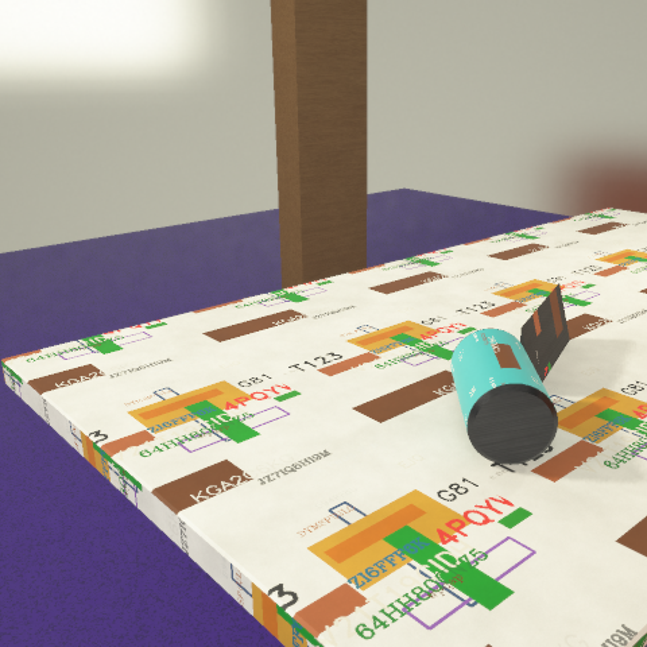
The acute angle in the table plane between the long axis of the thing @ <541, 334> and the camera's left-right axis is 60 deg.
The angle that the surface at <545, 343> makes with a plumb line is 15 deg.
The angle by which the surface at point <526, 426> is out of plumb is 0 deg.
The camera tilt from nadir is 70 deg.
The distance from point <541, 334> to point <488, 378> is 0.17 metres.
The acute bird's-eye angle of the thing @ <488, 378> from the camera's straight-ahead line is 4 deg.
